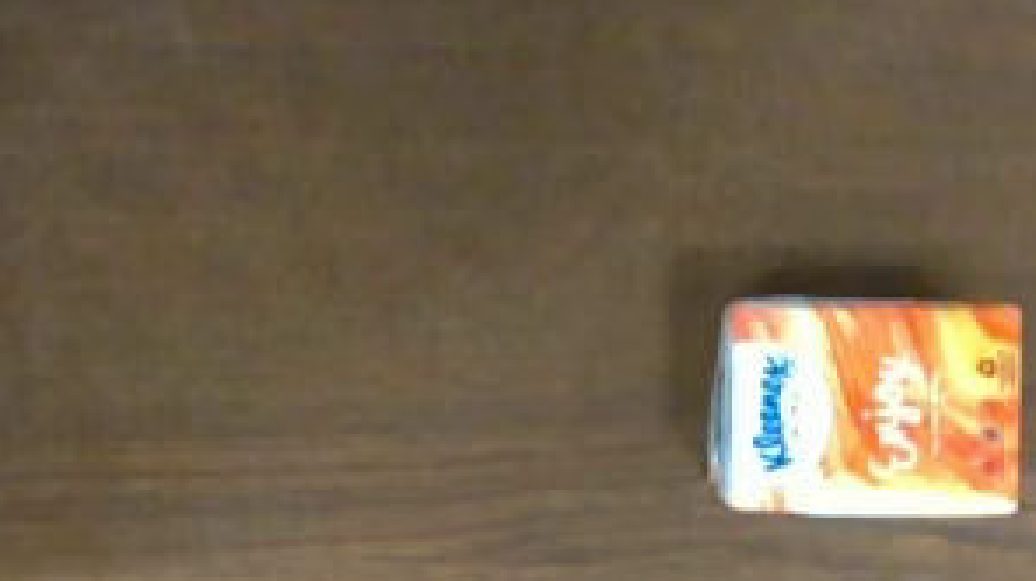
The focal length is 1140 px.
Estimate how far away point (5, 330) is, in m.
0.319
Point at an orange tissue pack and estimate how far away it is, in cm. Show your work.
Location: (873, 383)
Endpoints: (715, 407), (1020, 407)
Size in the image = 1020 - 715 = 305 px
True size ~ 7.7 cm
Distance from the camera = focal length * true size / size in the image = 1140 * 7.7 / 305 = 28.8 cm
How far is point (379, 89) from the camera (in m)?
0.319
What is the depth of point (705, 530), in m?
0.316
